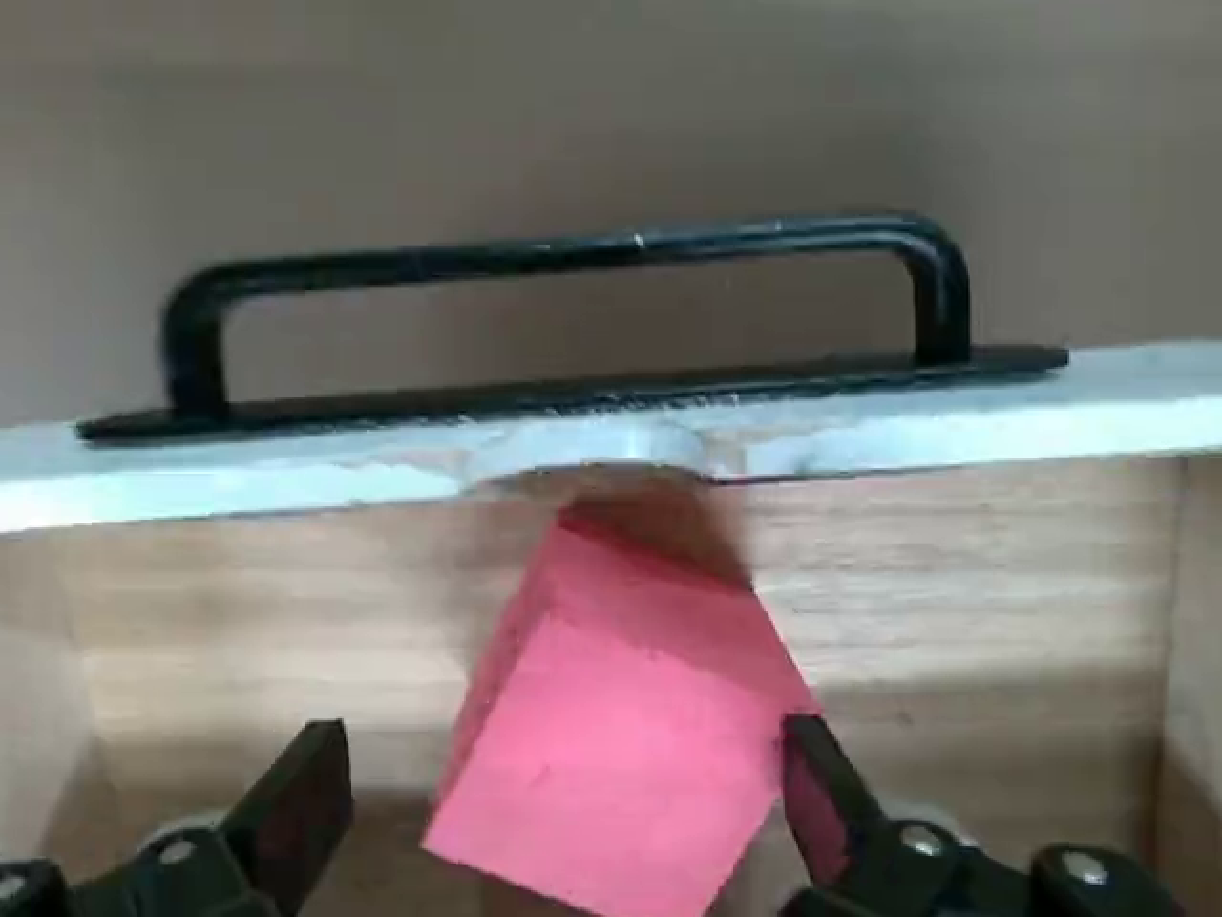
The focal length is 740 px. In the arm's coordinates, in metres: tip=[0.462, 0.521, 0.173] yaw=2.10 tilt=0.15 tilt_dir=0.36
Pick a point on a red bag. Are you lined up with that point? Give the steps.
Red bag: at (623, 728)
Spot straight below the gripper: (573, 720)
Offset right in the image ≈ 0.012 m
Offset up in the image ≈ 0.010 m
Image right, in the arm's axes = (cos(yaw), sin(yaw)) = (cos(2.10), sin(2.10)) = (-0.505, 0.863)
Image up, in the arm's axes = (-sin(yaw), cos(yaw)) = (-0.863, -0.505)
Move = offset right × image right + offset up × image up = 0.012 × (-0.505, 0.863) + 0.010 × (-0.863, -0.505) = (-0.015, 0.005) m
Goal = tip + move = (0.462, 0.521) + (-0.015, 0.005) = (0.447, 0.526) m
Length of the move = √((-0.015)² + 0.005²) = 0.016 m
Lined up (within 0.02 m)? 0.016 < 0.02, so yes
